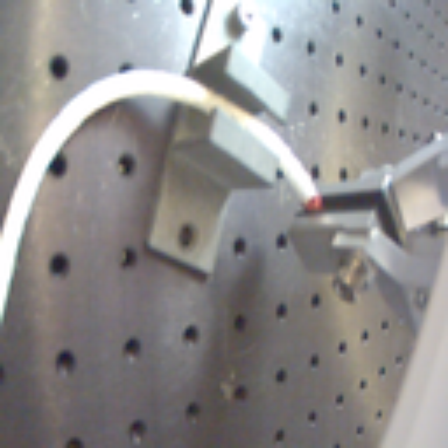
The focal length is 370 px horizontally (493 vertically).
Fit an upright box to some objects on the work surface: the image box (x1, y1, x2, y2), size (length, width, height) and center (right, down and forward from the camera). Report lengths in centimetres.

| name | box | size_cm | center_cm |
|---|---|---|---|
| gray metal bracket | [147, 108, 276, 273] | [3.9, 2.9, 2.9] | [-0.5, -0.8, 13.0] |

